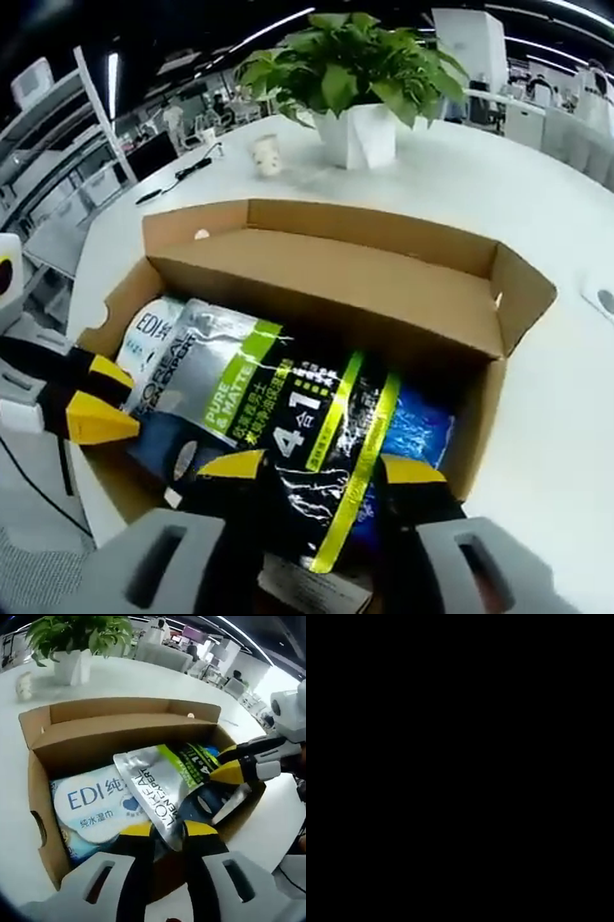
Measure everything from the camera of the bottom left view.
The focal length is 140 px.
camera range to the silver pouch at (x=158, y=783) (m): 0.139
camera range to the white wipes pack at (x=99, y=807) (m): 0.113
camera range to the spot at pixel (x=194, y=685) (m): 0.666
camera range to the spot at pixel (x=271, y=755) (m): 0.106
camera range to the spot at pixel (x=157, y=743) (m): 0.183
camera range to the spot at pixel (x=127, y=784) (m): 0.131
